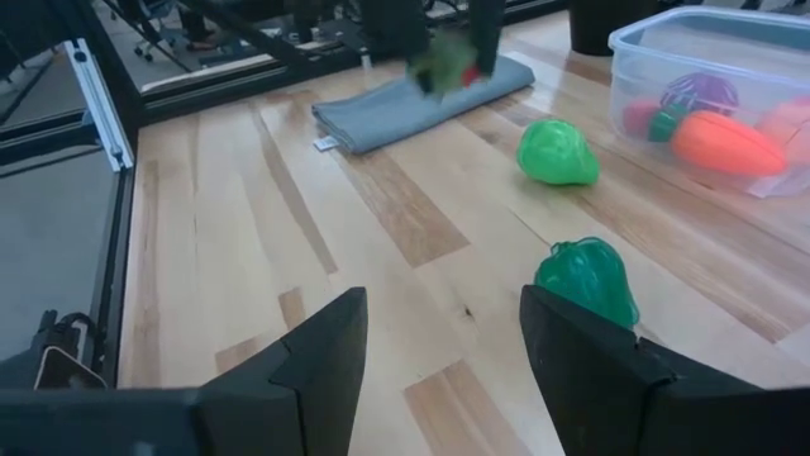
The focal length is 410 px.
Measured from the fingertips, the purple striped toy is 28.7 cm away.
